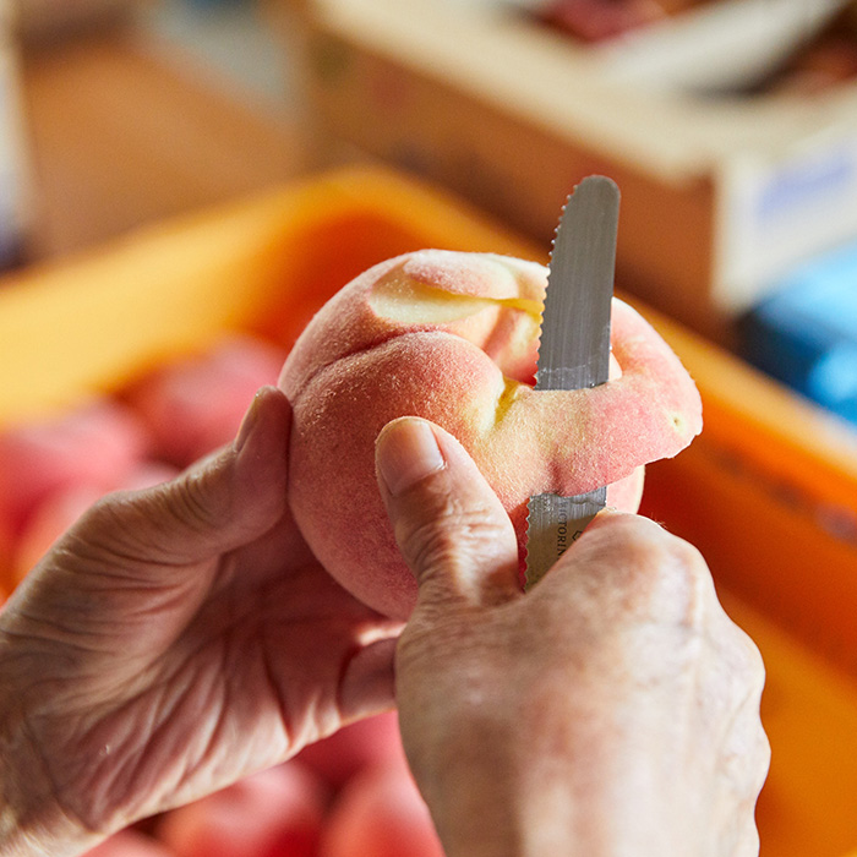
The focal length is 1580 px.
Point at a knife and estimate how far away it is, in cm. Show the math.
Pixel: (574, 348)
Edges: (530, 587), (593, 175)
Size in pixels = sqrt((593 - 530)**2 + (587 - 175)**2) = 417 px
Real size ~ 9.0 cm
Distance from the camera = focal length * real size / size in pixels = 1580 * 9.0 / 417 = 34.1 cm
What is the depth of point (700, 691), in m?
0.33
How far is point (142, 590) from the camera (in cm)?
43.9
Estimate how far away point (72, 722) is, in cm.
44.8
